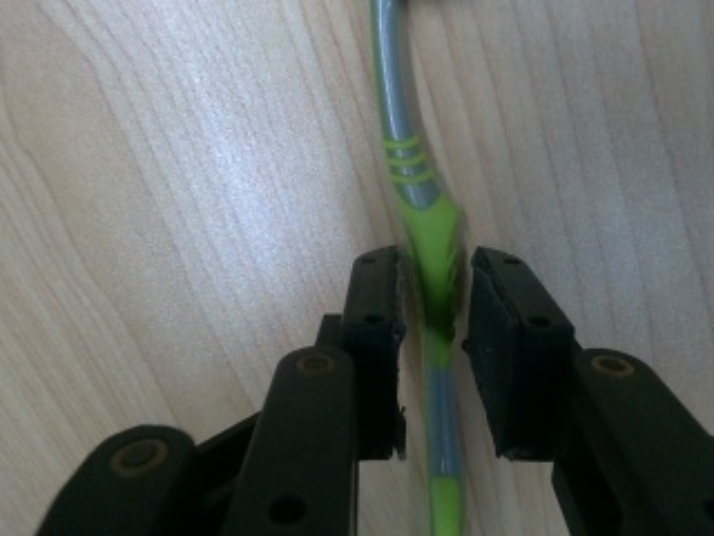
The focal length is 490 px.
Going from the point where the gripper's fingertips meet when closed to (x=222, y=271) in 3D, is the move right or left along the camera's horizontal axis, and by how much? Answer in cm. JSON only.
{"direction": "left", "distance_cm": 4.7}

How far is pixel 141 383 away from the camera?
12.7 cm

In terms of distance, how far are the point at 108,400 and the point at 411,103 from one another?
10.6 cm

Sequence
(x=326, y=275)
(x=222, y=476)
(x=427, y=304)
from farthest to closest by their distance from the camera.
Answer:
(x=326, y=275)
(x=427, y=304)
(x=222, y=476)

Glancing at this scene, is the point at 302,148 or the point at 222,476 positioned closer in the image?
the point at 222,476

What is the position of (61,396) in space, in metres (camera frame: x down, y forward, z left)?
(0.033, 0.130, 0.076)

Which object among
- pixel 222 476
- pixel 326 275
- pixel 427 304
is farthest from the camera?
pixel 326 275

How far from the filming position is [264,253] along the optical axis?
11.3cm

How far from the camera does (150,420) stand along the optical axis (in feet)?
0.43

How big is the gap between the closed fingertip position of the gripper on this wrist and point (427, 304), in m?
0.02

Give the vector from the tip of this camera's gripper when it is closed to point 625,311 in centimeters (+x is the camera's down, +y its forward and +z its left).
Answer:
(0.4, 0.2, -4.9)

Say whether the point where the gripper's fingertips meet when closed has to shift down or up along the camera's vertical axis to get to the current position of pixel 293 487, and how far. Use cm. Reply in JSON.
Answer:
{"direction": "down", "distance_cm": 1.6}

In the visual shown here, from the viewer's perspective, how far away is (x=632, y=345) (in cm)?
11.6

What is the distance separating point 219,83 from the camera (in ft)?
0.33

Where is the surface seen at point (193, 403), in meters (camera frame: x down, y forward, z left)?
(0.035, 0.129, 0.042)

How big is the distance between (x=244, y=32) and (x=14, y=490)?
139 mm

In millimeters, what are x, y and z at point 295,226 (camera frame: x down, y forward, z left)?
(-9, 111, 14)

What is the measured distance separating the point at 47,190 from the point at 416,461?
11.1 centimetres

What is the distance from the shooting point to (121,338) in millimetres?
123

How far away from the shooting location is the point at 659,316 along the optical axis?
113 mm

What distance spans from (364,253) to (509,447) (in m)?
0.05

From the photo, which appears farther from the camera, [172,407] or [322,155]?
[172,407]

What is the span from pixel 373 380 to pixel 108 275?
0.08 meters

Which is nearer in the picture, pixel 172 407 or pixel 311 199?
pixel 311 199

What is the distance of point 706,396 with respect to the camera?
12.0 centimetres

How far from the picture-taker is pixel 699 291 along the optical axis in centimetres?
11.0

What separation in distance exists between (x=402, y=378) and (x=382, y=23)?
7.6 cm
